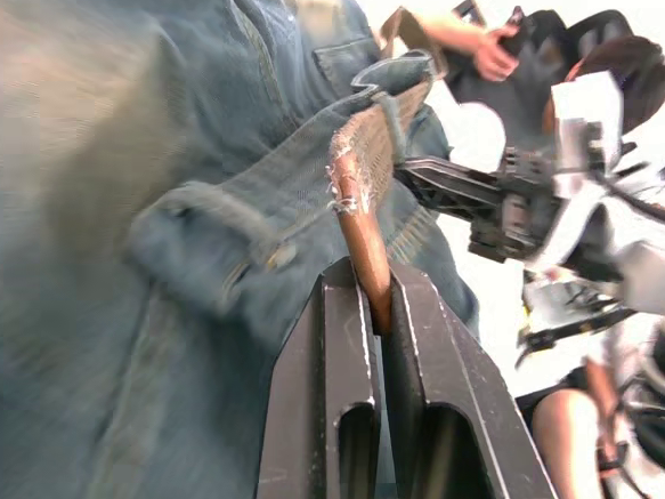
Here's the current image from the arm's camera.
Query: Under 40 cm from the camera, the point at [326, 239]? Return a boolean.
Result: true
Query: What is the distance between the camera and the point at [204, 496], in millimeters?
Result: I'd say 139 mm.
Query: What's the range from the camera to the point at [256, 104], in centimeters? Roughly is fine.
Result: Its depth is about 24 cm.
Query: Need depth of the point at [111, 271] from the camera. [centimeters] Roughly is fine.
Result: The depth is 14 cm.
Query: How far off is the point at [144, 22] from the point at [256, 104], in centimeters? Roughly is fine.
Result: It's about 7 cm.
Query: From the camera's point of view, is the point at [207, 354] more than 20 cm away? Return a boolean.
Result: false
